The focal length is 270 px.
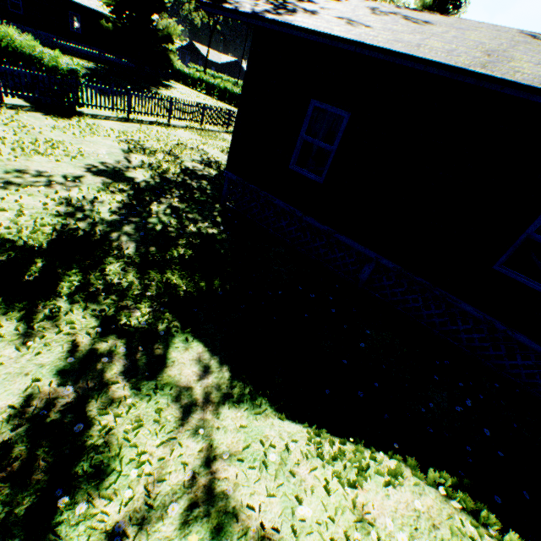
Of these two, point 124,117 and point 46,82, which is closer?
point 46,82

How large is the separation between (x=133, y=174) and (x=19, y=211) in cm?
377

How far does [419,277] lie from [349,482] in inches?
187

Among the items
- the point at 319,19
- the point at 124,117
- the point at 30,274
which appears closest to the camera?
the point at 30,274

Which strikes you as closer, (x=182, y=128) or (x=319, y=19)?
(x=319, y=19)

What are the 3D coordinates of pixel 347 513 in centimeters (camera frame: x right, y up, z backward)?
(74, -233, -259)

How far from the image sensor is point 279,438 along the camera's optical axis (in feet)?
10.5

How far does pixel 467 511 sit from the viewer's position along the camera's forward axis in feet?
9.62

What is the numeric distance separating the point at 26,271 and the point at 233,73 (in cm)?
9092

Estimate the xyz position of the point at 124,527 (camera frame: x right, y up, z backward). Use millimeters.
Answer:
(-1296, -2288, -2404)

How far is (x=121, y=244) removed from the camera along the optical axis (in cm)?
558

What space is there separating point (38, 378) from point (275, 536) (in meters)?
3.00

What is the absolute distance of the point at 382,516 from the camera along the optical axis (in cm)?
266

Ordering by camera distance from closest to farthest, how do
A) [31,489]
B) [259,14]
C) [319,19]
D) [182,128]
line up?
1. [31,489]
2. [259,14]
3. [319,19]
4. [182,128]

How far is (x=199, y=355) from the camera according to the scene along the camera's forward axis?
4.04 meters

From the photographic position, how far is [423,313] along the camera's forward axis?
6402 millimetres

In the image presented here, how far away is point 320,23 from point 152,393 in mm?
6886

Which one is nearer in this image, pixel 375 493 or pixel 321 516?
pixel 321 516

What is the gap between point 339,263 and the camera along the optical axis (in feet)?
23.7

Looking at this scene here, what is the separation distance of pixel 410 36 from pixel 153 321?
688 centimetres

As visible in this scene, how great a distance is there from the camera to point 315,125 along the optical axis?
10.8 m

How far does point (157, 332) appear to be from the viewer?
4.11 meters

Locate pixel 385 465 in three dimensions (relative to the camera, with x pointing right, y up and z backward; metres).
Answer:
(1.30, -2.21, -3.07)
